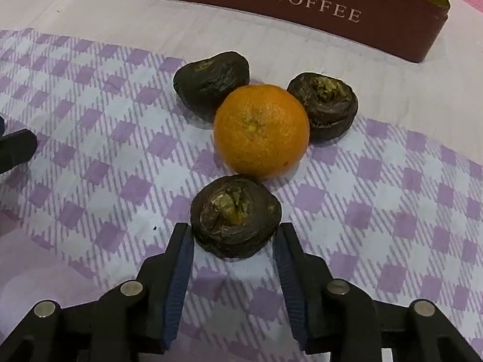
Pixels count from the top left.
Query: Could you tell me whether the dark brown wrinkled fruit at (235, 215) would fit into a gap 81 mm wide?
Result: yes
